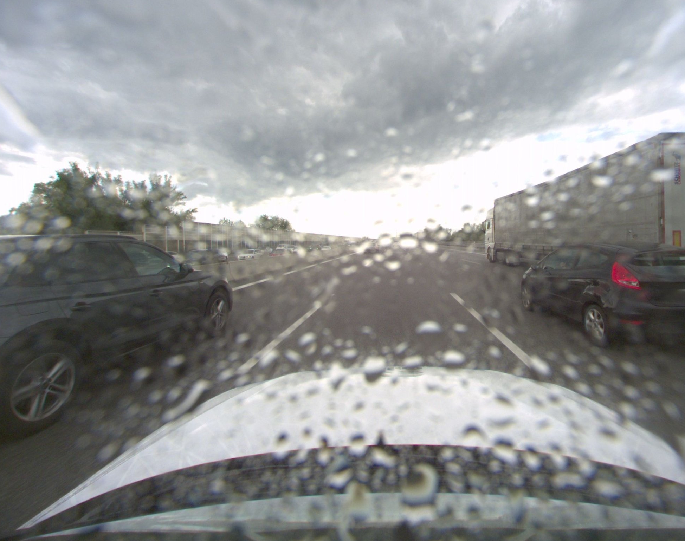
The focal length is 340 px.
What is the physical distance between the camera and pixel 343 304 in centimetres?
873

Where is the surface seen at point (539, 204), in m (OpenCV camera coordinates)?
(8.79, -2.85, 13.98)

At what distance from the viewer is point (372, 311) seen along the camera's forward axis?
7705 mm

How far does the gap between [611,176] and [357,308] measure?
27.6ft

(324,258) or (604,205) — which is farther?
(324,258)

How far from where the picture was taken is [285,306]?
875 centimetres

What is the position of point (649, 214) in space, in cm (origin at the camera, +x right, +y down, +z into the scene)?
(749, -129, 728)

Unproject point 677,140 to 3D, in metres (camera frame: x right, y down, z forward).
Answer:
(7.55, -2.85, 6.49)

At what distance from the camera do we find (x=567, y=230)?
456 inches

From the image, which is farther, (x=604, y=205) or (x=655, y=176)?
(x=604, y=205)

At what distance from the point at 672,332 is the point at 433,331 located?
322 cm

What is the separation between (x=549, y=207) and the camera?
13.0m

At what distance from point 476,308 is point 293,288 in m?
6.69

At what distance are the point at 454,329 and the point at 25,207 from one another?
104 meters

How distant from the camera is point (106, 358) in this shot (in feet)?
13.0

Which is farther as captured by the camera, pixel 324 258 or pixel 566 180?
pixel 324 258

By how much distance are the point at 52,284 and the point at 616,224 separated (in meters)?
11.7

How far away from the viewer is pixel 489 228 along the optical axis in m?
21.8

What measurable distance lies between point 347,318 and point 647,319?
16.0 feet

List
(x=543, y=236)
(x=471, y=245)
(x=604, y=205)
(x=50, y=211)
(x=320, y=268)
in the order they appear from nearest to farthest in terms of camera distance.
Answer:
(x=604, y=205), (x=543, y=236), (x=320, y=268), (x=471, y=245), (x=50, y=211)

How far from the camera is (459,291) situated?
10.0 metres

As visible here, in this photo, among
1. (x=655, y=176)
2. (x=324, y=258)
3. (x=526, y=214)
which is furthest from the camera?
(x=324, y=258)

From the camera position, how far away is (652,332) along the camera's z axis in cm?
337
